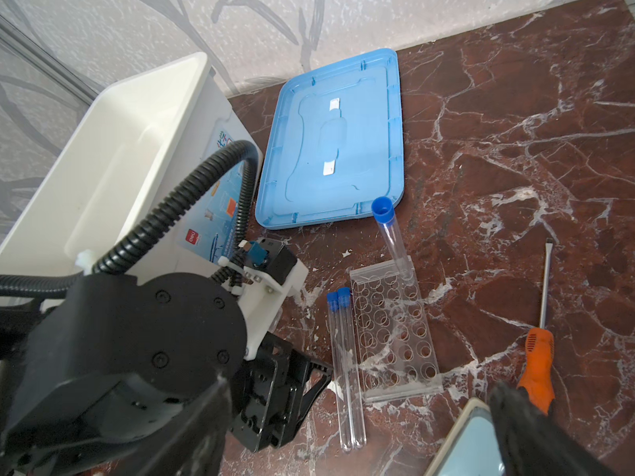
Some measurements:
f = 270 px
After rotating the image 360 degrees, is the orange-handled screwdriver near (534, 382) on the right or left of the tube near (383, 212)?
right
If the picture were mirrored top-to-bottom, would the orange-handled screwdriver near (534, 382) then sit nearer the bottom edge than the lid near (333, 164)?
no
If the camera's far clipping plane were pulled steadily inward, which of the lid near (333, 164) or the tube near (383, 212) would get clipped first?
the lid
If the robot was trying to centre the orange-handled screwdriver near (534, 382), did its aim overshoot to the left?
yes
